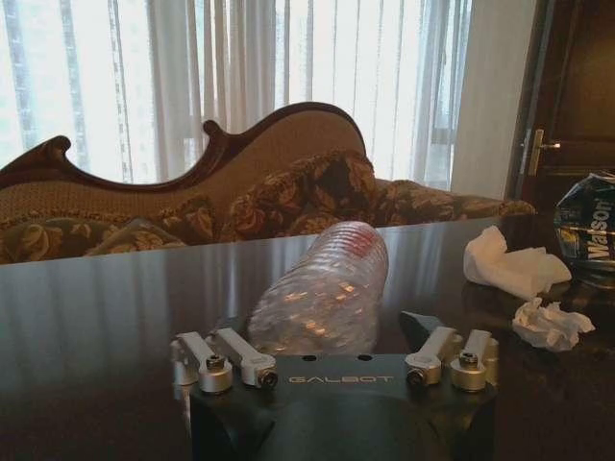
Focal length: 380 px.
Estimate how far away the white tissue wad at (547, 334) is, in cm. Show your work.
Actual span ~ 2.6 cm
Edges: (542, 347), (559, 310)
Span in the image = sqrt((559 - 542)**2 + (347 - 310)**2) = 41 px
Depth = focal length * actual span / span in the image = 380 * 2.6 / 41 = 24.1 cm
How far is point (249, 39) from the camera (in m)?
2.177
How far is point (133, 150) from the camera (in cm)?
200.6
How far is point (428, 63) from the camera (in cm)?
279.8
